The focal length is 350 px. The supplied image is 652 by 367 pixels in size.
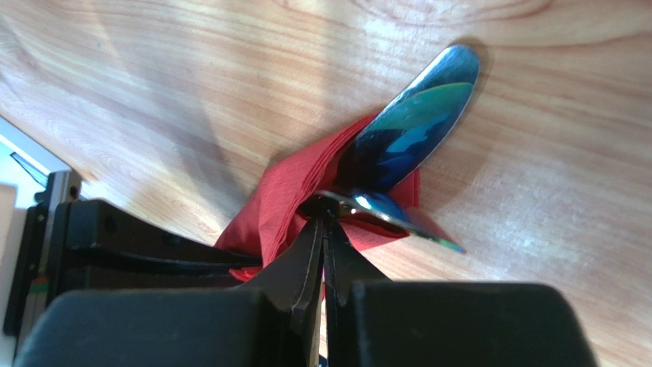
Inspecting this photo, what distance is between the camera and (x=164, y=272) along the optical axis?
169mm

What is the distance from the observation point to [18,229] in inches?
5.27

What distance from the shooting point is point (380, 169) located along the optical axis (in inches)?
4.58

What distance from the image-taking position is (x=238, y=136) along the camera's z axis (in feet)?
0.53

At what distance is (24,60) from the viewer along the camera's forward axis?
26.0cm

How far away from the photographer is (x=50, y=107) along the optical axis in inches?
12.01

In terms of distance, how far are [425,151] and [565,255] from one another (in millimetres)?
52

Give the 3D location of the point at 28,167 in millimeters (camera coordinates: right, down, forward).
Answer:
(-571, -32, 669)

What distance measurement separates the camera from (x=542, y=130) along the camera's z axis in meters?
0.08

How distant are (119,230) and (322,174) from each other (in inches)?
3.75

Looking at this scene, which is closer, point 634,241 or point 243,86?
point 634,241

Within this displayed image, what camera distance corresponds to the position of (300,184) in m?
0.13

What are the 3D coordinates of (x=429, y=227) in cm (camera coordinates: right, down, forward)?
(3.6, 1.5, 12.3)

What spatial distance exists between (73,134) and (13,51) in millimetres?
83

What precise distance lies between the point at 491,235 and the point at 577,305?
0.04m

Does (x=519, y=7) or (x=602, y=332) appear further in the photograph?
(x=602, y=332)

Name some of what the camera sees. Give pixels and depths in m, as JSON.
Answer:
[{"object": "shiny spoon bowl", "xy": [413, 123], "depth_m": 0.099}]

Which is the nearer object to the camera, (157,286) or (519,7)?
(519,7)
